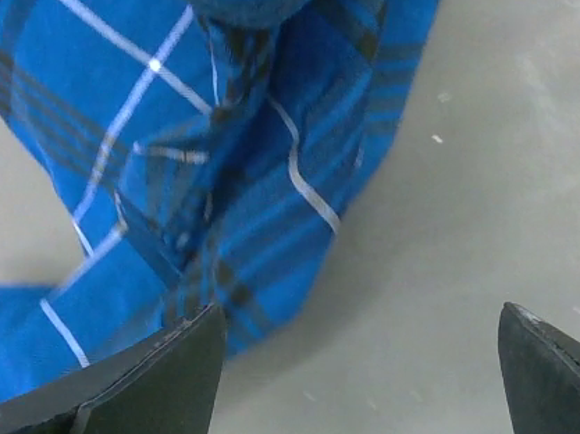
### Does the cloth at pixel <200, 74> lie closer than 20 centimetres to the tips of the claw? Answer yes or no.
yes

